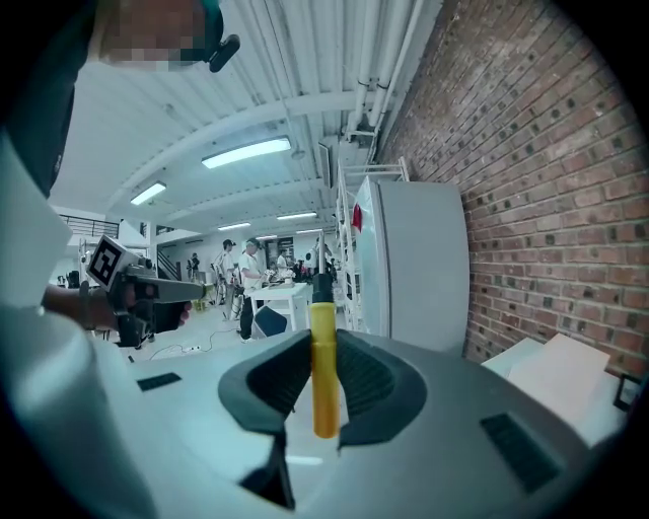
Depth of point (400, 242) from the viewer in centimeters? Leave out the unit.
66.0
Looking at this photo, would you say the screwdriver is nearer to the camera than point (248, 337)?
Yes.
